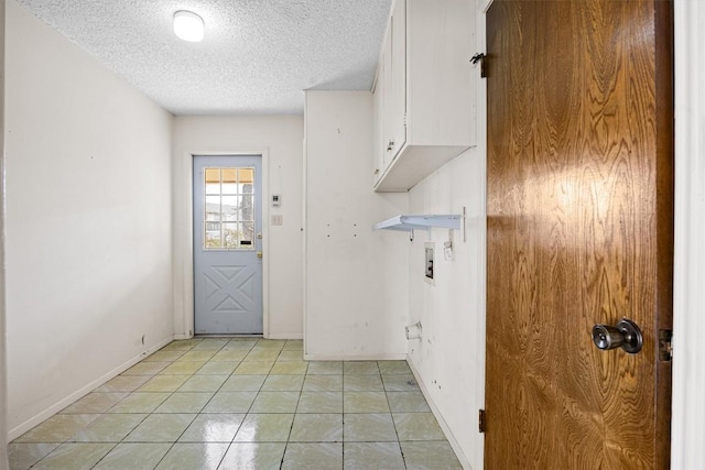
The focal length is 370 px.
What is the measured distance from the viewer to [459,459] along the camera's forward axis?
5.96ft

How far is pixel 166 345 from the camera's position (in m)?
3.77

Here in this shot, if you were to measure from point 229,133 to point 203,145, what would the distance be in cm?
31

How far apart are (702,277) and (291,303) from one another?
3.63 metres

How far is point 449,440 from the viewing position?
6.46ft

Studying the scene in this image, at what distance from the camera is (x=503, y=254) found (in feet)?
4.53

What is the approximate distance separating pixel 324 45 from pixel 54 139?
1.83m

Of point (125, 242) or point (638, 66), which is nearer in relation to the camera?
point (638, 66)

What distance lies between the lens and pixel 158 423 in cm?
220

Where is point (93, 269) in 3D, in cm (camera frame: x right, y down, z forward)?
(-188, 25, 271)

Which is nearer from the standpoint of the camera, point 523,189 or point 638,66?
point 638,66

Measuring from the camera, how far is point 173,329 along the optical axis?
156 inches

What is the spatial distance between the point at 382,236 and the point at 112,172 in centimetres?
225

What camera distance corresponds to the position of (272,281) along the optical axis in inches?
157

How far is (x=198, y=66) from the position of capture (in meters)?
2.86

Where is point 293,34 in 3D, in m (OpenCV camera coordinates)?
(-0.38, -1.30, 2.42)

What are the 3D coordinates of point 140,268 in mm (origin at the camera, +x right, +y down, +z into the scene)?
(-1891, 295, 3340)

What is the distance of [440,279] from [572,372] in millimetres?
1234

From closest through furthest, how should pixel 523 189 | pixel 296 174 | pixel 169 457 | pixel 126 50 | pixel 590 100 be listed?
pixel 590 100
pixel 523 189
pixel 169 457
pixel 126 50
pixel 296 174

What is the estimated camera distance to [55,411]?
7.61 feet

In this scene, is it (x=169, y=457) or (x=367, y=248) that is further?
(x=367, y=248)

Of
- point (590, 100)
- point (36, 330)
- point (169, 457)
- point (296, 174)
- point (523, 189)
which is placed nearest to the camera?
point (590, 100)

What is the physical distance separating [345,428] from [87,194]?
2.37 metres
